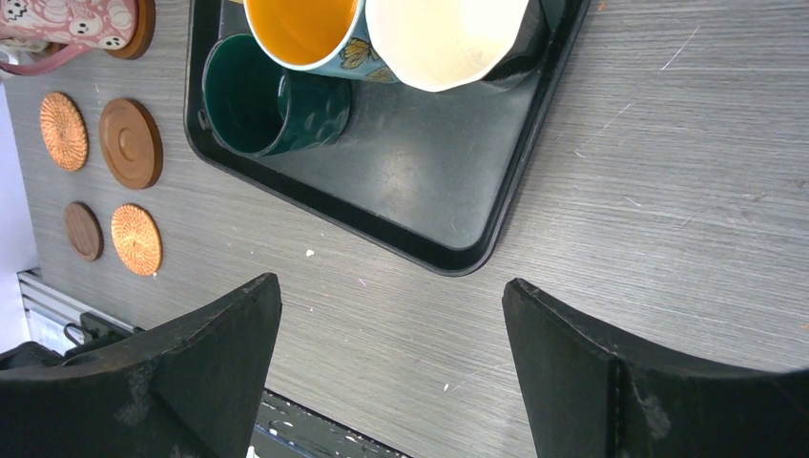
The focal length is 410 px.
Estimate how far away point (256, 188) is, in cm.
43.3
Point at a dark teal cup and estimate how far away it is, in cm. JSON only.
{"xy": [301, 114], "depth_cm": 30.1}
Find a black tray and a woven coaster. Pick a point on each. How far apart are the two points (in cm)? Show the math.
Black tray: pixel (411, 183), depth ≈ 34.8 cm
Woven coaster: pixel (135, 236), depth ≈ 54.7 cm
Offset across the image ≈ 36.5 cm
Depth offset = 54.7 − 34.8 = 19.9 cm
Total distance = √(offset across the image² + depth offset²) = √(36.5² + 19.9²) = 41.6 cm
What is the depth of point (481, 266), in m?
0.315
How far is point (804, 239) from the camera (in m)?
0.241
